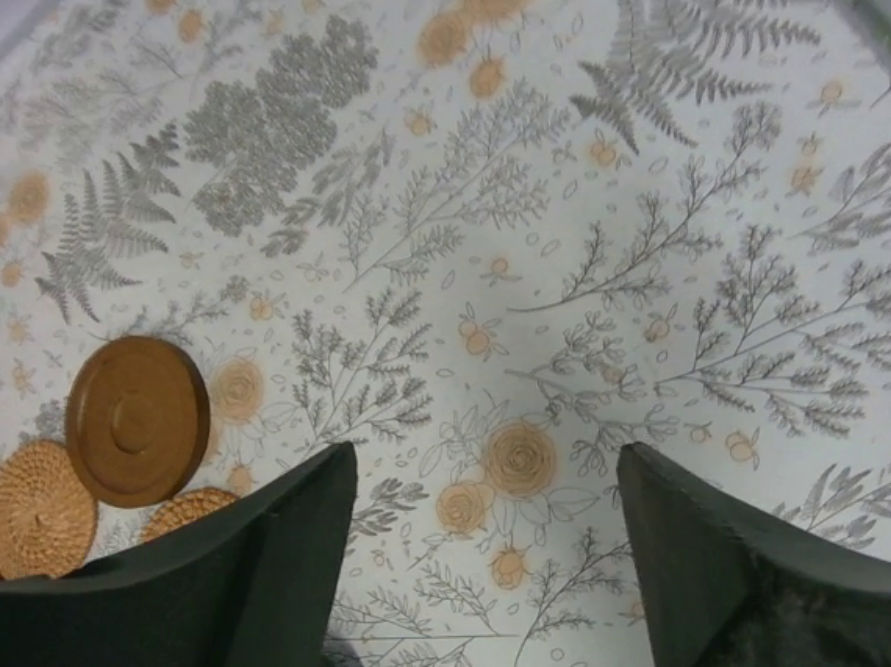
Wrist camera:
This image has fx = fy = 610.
gap fingertips the bare woven coaster at (41,516) - 40.4cm
the wooden coaster at (138,406) left or right of hand - Left
TCP advance needed to reach the wooden coaster at (138,406) - 15.4cm
